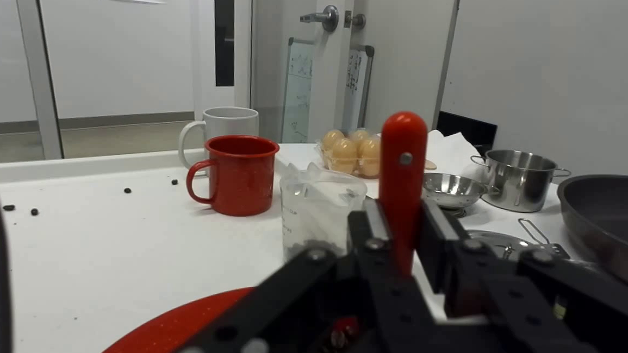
Depth estimate for the point at x=515, y=57, please.
Answer: 0.967 m
Which is more close to camera, the point at x=320, y=239 or the point at x=526, y=342?
Answer: The point at x=526, y=342
Tell me the distance between the camera and the point at x=145, y=140.
Answer: 2.853 m
please estimate depth for the point at x=551, y=247
Answer: 0.448 m
If I'm looking through this camera, how far away is the point at x=443, y=144?
Answer: 0.689 m
